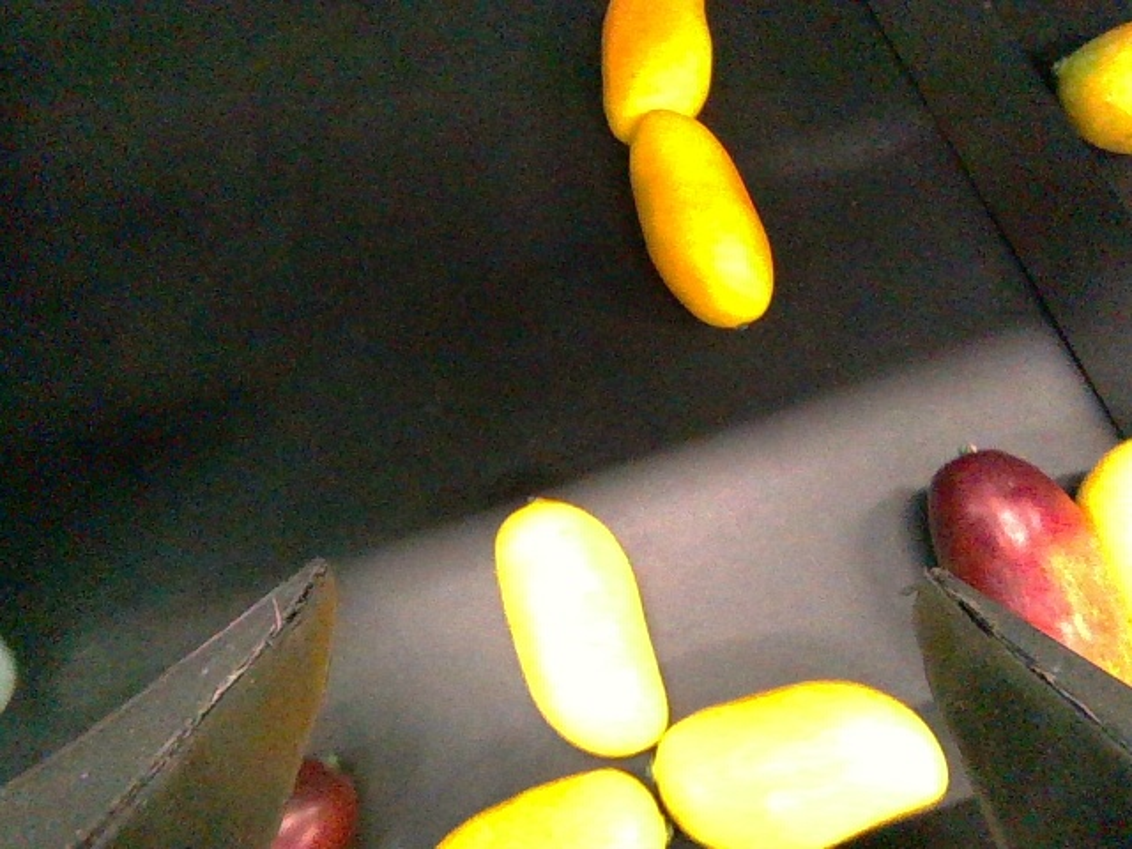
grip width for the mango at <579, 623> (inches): 2
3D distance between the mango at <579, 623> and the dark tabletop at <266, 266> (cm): 28
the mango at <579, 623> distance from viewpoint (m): 0.29
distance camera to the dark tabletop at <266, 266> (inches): 16
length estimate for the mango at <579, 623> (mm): 113
